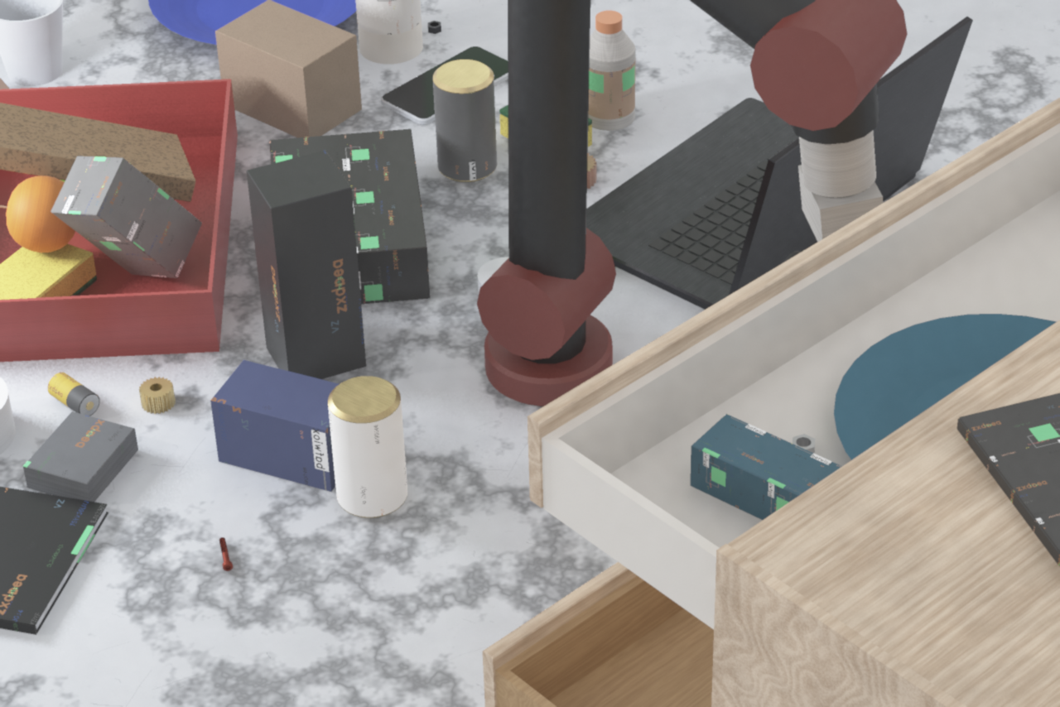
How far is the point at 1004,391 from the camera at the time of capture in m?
1.674

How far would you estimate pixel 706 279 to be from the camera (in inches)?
99.73

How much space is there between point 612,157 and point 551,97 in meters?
0.542

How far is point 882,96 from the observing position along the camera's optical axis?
8.070 ft

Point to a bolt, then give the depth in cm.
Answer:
(225,555), 222.6 cm

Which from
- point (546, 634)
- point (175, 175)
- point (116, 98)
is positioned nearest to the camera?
point (546, 634)

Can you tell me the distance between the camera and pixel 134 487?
231.5 centimetres

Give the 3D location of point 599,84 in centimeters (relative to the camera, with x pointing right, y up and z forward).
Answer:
(7.8, 30.1, 274.4)

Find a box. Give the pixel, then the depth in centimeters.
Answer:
(276,424), 227.7 centimeters

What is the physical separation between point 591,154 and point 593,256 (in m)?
0.397

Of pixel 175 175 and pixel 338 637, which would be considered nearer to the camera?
pixel 338 637

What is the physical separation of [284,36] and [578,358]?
611 mm

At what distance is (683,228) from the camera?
2604 millimetres

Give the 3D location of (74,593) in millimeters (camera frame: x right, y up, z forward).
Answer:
(-408, -215, 2203)

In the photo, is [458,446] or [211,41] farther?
[211,41]

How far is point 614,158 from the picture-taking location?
2.735m

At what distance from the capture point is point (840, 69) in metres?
1.995

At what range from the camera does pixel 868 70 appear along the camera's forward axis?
2.012 m

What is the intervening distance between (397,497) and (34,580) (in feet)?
1.102
